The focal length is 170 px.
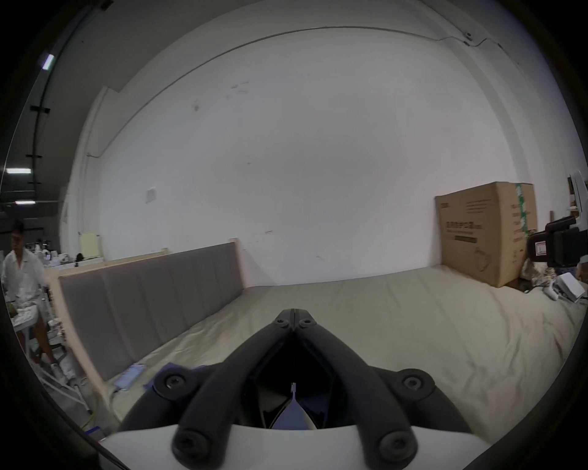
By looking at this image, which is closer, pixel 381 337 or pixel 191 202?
pixel 381 337

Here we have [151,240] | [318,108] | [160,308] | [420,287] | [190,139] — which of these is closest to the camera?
[160,308]

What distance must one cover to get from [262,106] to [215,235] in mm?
1155

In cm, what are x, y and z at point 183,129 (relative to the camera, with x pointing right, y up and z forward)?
(-115.7, 110.8, 134.0)

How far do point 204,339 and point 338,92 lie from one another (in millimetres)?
1785

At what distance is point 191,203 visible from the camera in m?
1.354

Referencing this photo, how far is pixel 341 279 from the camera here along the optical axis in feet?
3.805

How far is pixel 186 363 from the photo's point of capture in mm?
395

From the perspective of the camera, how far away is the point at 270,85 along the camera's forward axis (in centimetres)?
115.0

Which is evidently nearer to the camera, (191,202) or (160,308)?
(160,308)

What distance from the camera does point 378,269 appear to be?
1.096 meters

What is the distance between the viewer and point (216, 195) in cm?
129.8

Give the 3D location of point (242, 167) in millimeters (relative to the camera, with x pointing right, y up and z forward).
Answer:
(-406, 526, 1242)

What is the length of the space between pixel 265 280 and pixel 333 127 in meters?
1.243

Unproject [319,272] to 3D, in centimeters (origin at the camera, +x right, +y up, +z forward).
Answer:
(17.4, -25.9, 117.8)

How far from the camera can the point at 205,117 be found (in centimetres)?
128.4

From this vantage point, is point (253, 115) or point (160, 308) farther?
point (253, 115)

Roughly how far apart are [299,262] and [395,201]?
79.5cm

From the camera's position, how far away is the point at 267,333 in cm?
7.9

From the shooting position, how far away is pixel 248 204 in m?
1.250

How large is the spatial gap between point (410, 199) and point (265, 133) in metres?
1.180

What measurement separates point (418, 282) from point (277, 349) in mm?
1014

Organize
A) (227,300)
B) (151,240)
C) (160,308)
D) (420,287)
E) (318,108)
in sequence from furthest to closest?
(151,240)
(318,108)
(227,300)
(420,287)
(160,308)
